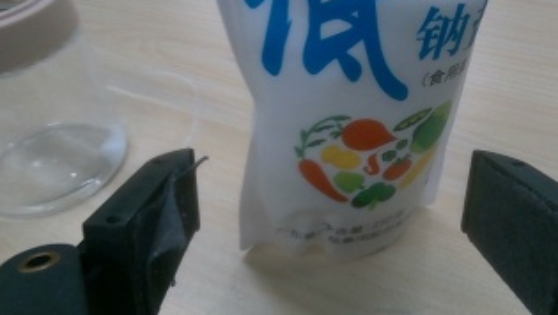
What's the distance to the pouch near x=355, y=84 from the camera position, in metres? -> 0.099 m.
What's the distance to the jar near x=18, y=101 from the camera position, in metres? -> 0.156 m.
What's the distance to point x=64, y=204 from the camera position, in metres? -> 0.194 m.
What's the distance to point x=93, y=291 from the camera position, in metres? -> 0.066 m.
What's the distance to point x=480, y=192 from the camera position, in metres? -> 0.090 m.
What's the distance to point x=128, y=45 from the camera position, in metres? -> 0.321 m.
